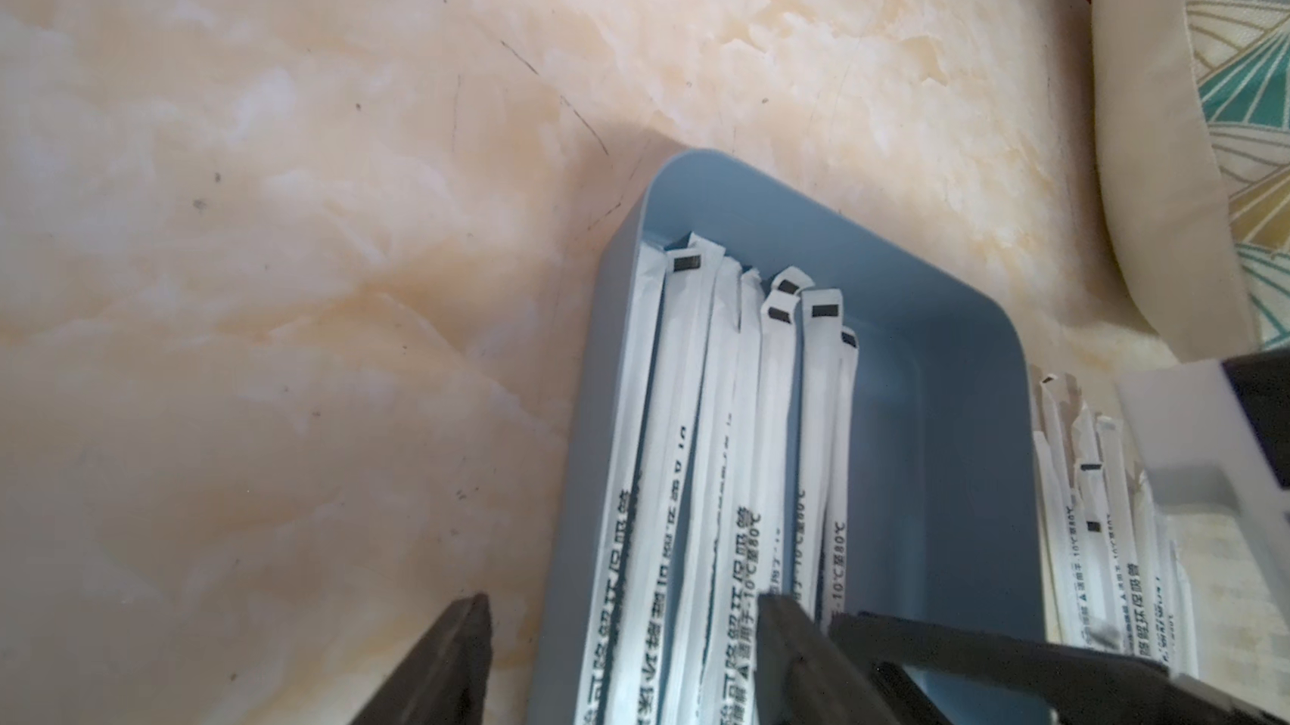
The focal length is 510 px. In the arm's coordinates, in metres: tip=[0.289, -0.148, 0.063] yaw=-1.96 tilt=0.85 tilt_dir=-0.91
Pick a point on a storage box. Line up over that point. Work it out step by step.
Storage box: at (941, 461)
Where the gripper would land: (525, 575)
Gap right in the picture ~ 0.182 m
Gap up in the picture ~ 0.028 m
Picture right, in the arm's axes = (cos(yaw), sin(yaw)) = (cos(-1.96), sin(-1.96)) = (-0.379, -0.925)
Picture up, in the arm's axes = (-sin(yaw), cos(yaw)) = (0.925, -0.379)
Move = gap right * picture right + gap up * picture up = 0.182 * (-0.379, -0.925) + 0.028 * (0.925, -0.379) = (-0.043, -0.179) m
Goal = tip + move = (0.289, -0.148) + (-0.043, -0.179) = (0.246, -0.327) m
Length of the move = sqrt((-0.043)**2 + (-0.179)**2) = 0.184 m
Already lined up (within 0.02 m)? 0.184 >= 0.02, so no
